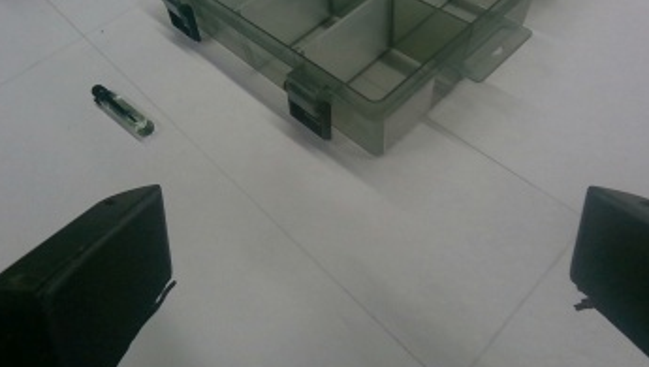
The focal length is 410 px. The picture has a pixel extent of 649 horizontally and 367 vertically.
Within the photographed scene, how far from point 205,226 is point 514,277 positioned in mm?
136

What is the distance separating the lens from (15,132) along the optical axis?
0.238 metres

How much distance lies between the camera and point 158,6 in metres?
0.285

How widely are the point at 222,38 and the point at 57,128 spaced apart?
10.9cm

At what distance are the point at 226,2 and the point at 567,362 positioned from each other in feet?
0.832

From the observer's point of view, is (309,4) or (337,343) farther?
(309,4)

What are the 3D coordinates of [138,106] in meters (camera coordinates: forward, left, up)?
(0.237, 0.108, 0.045)

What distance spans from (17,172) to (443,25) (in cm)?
23.5

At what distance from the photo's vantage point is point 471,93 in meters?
0.212

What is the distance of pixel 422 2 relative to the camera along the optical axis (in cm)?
19.3

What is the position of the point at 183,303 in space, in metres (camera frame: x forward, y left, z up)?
(0.174, 0.060, -0.051)

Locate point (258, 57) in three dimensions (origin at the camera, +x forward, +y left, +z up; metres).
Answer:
(0.216, 0.035, 0.067)

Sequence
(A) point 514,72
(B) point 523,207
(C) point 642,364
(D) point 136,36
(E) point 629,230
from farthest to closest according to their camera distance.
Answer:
(D) point 136,36 → (A) point 514,72 → (B) point 523,207 → (C) point 642,364 → (E) point 629,230

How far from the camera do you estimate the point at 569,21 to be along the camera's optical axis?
0.231 meters

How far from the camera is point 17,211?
20.8 centimetres

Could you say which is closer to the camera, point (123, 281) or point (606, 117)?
point (123, 281)

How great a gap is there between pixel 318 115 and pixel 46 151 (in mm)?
158

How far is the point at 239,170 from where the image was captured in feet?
0.675

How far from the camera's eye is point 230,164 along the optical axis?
20.8cm

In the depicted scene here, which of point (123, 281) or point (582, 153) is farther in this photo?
point (582, 153)

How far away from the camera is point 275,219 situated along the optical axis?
189 millimetres

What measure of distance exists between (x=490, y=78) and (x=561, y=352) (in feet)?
0.450

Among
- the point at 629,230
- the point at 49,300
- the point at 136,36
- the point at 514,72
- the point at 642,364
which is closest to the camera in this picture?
the point at 49,300
